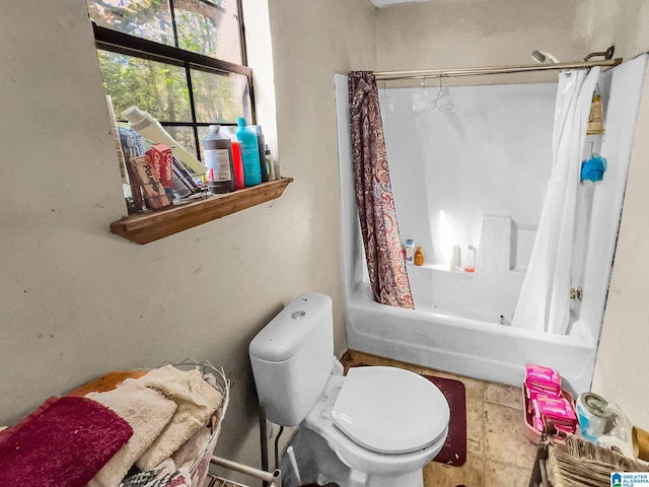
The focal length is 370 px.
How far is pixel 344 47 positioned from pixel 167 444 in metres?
2.02

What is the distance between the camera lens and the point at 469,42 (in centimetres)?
240

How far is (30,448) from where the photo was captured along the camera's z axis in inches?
21.8

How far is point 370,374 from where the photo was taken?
1569 mm

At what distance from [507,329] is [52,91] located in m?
2.22

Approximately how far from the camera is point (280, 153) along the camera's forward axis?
1501 mm

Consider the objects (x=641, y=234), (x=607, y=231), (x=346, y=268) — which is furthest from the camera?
(x=346, y=268)

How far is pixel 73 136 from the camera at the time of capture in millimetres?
772

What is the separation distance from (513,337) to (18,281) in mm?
2179

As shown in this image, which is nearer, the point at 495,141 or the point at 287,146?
the point at 287,146

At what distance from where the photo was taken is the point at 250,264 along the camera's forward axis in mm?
1396

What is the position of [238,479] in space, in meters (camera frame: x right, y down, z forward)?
(-0.32, 0.89, 1.39)

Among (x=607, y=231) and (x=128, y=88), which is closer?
(x=128, y=88)

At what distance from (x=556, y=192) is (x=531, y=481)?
1.43 m

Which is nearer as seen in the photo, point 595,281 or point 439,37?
point 595,281

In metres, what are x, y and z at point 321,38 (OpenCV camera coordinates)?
(-0.01, -0.97, 1.75)

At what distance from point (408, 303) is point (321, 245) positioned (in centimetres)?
77

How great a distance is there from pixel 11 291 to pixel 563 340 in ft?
7.58

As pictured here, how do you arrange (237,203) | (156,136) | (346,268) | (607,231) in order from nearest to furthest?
(156,136), (237,203), (607,231), (346,268)

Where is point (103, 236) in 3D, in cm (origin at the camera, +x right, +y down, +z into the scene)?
(-51, -2, 85)

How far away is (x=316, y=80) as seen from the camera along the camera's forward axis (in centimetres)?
176

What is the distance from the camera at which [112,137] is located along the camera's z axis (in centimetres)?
85

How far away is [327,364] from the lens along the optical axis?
1.56 meters
